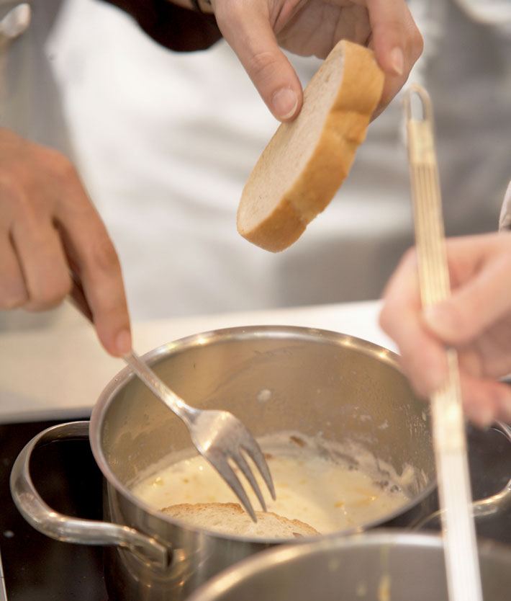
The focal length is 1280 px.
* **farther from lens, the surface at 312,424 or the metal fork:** The surface at 312,424
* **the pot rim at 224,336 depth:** 0.59 metres
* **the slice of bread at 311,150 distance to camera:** 0.57 metres
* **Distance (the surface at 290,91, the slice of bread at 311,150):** 0.06 metres
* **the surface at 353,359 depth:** 0.59 metres
